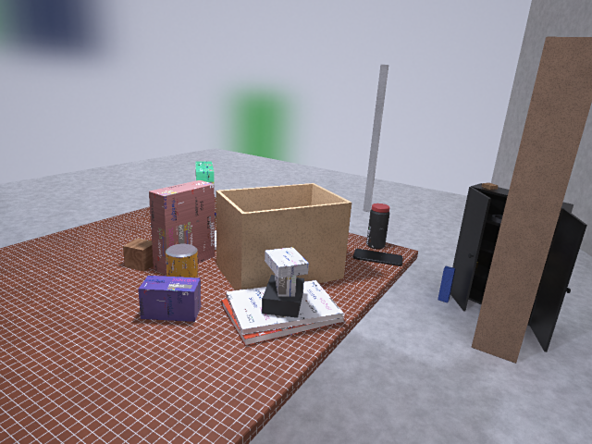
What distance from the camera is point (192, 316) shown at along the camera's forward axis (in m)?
0.911

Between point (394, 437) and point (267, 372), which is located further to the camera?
point (394, 437)

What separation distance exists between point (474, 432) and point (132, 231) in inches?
61.80

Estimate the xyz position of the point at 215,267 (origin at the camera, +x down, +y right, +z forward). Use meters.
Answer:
(0.128, -0.227, 1.168)

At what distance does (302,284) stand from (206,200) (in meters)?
0.383

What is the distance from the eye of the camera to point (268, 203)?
1.187 metres

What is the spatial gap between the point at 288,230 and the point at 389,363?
1383mm

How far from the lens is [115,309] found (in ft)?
3.094

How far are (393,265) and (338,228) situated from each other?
0.890 ft

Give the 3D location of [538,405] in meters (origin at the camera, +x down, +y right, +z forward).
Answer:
(0.833, 1.102, 1.891)

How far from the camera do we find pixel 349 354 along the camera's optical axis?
2155mm

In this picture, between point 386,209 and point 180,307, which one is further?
point 386,209

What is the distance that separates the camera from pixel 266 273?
102.8cm

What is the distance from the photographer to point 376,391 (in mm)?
1913

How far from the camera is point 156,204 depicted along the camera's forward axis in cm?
105.4

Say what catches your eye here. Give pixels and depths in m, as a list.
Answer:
- phone (377, 257): 1.279 m
- box (169, 298): 0.895 m

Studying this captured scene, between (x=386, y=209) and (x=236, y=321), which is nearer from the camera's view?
(x=236, y=321)

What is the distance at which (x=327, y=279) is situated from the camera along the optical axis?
44.41 inches
